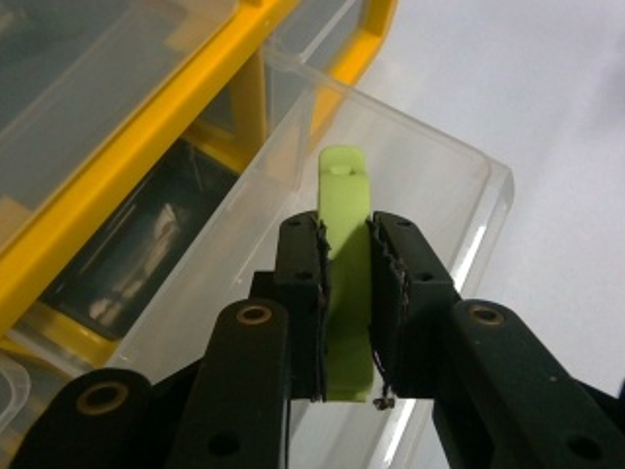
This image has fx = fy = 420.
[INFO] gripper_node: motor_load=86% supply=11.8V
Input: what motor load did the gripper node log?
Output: 86%
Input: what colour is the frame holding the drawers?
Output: The drawer frame is yellow.
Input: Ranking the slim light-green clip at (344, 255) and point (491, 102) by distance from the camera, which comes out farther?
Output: point (491, 102)
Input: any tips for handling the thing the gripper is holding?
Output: Keep a steady, moderate grip on its sides and lower it over the open drawer before letting go.
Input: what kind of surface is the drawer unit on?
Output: It's on a plain, pale white or light grey surface.
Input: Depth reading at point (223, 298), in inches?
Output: 8.2 inches
